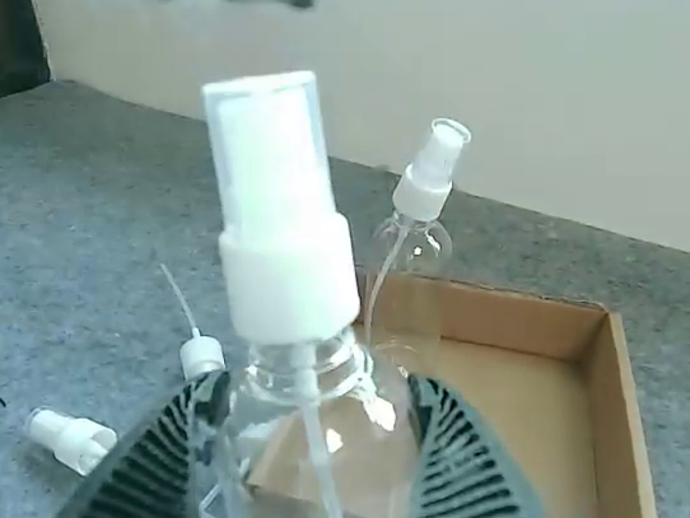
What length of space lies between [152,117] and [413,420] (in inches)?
23.15

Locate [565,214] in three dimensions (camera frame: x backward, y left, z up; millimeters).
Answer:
(-469, -178, 36)

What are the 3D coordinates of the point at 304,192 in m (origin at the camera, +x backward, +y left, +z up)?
(-0.095, 0.007, 0.011)

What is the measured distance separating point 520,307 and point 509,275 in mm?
84

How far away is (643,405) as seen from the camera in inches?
12.28

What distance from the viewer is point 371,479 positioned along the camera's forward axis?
0.102m

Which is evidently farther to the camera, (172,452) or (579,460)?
(579,460)

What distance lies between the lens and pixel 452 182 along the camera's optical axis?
50.6 centimetres

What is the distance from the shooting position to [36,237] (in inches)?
16.95

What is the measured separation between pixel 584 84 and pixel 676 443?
0.255 metres

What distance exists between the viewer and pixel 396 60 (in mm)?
484

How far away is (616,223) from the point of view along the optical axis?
0.453m

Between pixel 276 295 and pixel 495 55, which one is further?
pixel 495 55

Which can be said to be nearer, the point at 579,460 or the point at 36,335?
the point at 579,460

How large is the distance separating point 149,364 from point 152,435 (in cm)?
24.5

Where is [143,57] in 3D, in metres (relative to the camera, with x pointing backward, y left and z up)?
(-0.625, 0.218, 0.217)

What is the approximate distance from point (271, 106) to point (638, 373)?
1.029 ft

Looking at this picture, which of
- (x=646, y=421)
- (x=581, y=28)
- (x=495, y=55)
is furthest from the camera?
(x=495, y=55)

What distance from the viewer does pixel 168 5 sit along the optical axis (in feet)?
1.894

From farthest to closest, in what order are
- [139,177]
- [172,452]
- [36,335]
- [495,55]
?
[139,177], [495,55], [36,335], [172,452]

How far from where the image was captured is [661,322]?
1.208 ft

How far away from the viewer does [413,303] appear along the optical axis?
290mm

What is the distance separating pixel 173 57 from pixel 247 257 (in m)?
0.573
